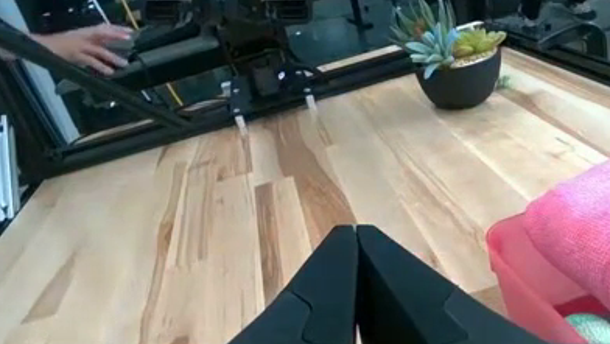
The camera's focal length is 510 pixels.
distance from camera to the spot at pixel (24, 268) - 0.516 metres
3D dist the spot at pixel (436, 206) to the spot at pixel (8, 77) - 0.590 metres
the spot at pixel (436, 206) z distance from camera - 0.430 metres
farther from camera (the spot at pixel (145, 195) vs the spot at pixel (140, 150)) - the spot at pixel (140, 150)
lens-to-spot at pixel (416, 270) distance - 0.081 metres
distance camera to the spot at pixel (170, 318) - 0.386 metres
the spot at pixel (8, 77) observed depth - 0.677 metres
